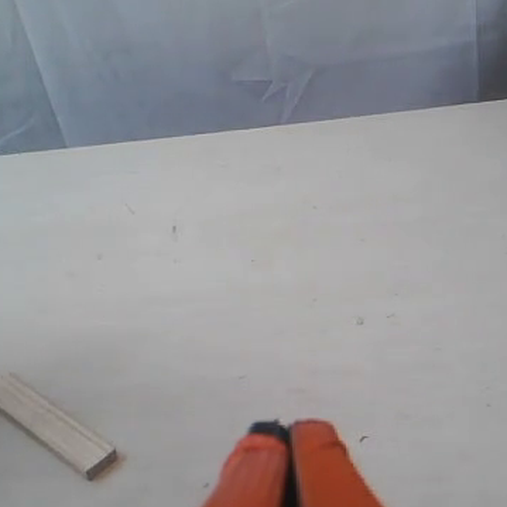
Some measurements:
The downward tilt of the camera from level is 33 deg.
